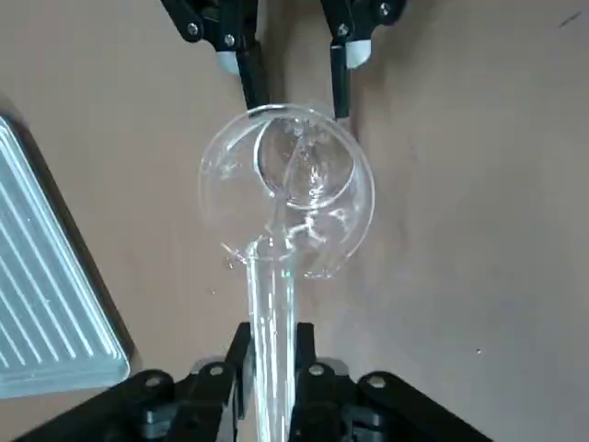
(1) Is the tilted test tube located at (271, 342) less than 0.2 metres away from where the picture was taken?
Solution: Yes
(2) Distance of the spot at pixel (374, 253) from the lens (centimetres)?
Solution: Looks like 26.7 centimetres.
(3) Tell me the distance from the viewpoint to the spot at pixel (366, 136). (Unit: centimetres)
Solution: The depth is 23.7 centimetres.
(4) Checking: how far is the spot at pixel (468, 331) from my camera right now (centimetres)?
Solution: I'd estimate 28.1 centimetres.
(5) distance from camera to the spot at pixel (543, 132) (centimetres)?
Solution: It's 22.2 centimetres away.
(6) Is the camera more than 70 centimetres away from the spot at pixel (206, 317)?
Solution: No
